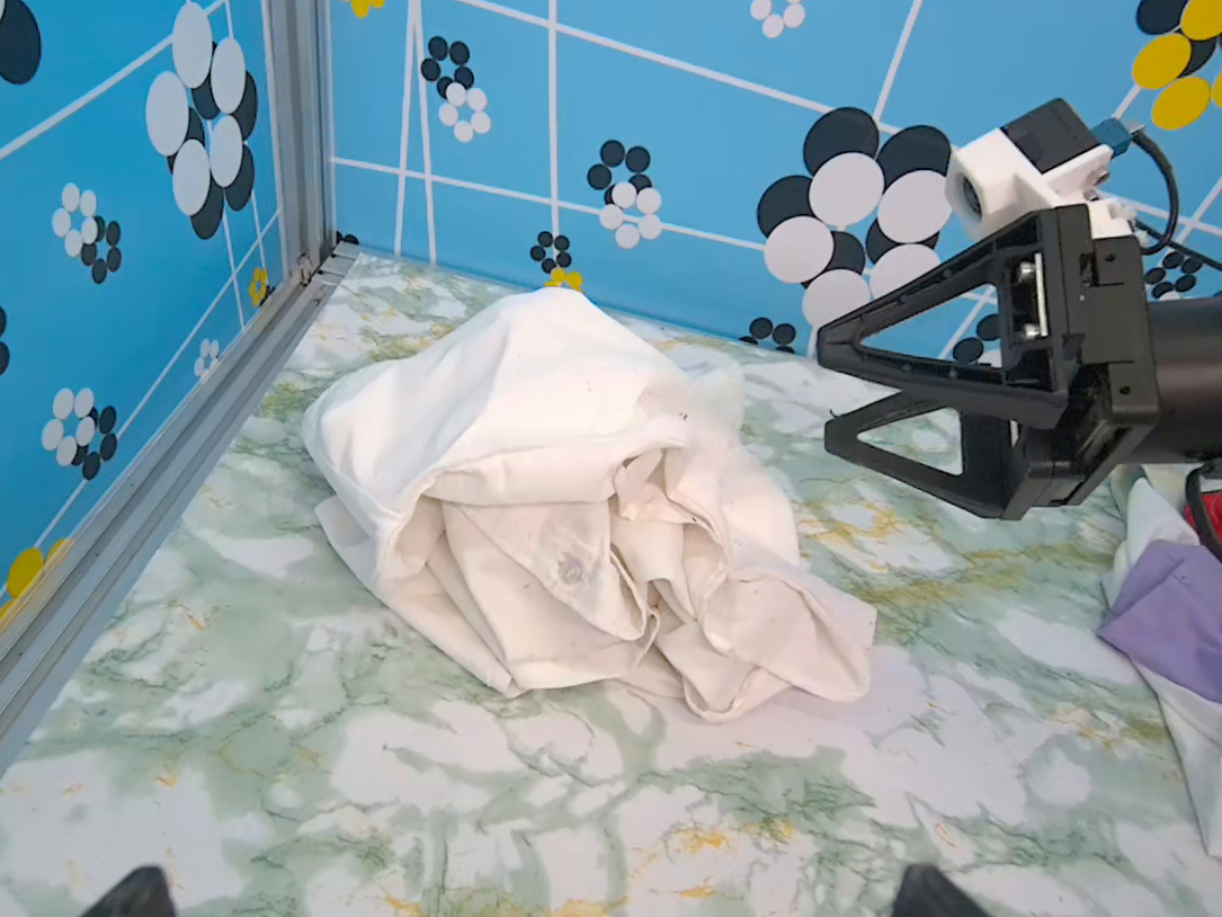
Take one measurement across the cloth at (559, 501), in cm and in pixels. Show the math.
True size ≈ 22.2 cm
Opposite edges: (462, 326), (666, 695)
Size in pixels = √((666 − 462)² + (695 − 326)²) = 422 px
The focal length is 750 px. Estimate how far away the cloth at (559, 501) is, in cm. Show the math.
Depth = focal length × true size ÷ size in pixels = 750 × 22.2 ÷ 422 = 39.5 cm
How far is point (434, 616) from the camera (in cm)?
41.8
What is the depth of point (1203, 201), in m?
0.562
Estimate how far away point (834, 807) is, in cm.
38.6
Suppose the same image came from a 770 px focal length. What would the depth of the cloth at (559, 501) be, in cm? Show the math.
Depth = focal length × true size ÷ size in pixels = 770 × 22.2 ÷ 422 = 40.5 cm
